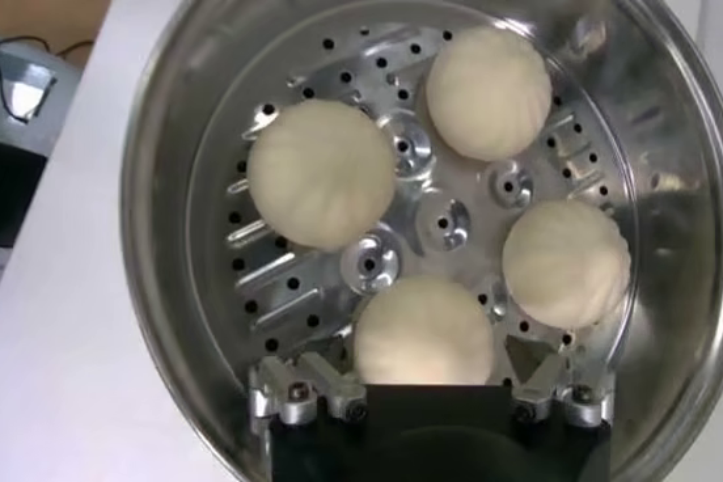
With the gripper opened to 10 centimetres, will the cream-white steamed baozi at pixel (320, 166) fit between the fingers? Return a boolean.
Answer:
True
